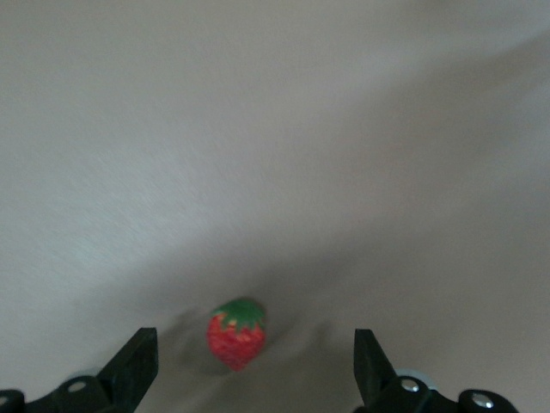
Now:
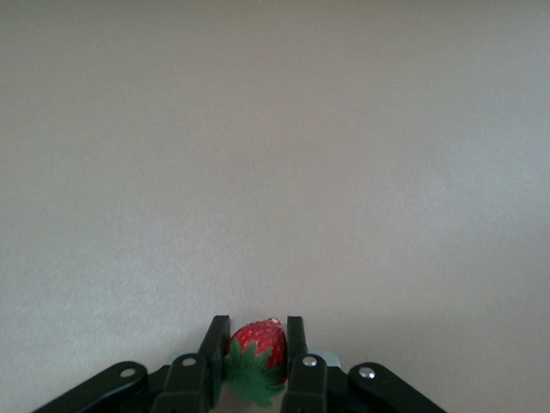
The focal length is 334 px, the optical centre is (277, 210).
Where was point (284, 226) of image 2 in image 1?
[287, 122]
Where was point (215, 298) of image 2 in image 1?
[238, 185]
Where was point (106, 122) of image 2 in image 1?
[115, 36]
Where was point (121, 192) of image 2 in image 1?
[145, 102]
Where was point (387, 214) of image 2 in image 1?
[372, 106]
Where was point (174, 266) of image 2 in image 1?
[201, 162]
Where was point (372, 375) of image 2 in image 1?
on the gripper
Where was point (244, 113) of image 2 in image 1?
[241, 17]
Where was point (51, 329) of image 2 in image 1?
[117, 217]
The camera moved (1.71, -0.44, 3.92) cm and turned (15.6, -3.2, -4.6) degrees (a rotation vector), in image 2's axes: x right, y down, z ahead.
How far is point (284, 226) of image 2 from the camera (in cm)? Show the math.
Same point in image 1: (287, 122)
Lens distortion: small
With the camera's turn undone = (287, 122) rotated by (-15.6, 3.2, 4.6) degrees = (308, 216)
Parallax in x = 308 − 284 = 24 px
Pixels from centre = 308 − 277 = 31 px
Depth = (focal length × move right − pixels from centre × move ahead) / parallax = (334 × 1.71 − 31 × 3.92) / 24 = (571.14 − 121.52) / 24 = 449.62 / 24 = 18.7 cm
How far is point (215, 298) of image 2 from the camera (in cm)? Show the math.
Same point in image 1: (238, 185)
Lens distortion: small
With the camera's turn undone = (238, 185) rotated by (-15.6, 3.2, 4.6) degrees = (255, 274)
Parallax in x = 255 − 215 = 40 px
Pixels from centre = 255 − 277 = -22 px
Depth = (focal length × move right − pixels from centre × move ahead) / parallax = (334 × 1.71 − (-22) × 3.92) / 40 = (571.14 − (-86.24)) / 40 = 657.38 / 40 = 16.4 cm
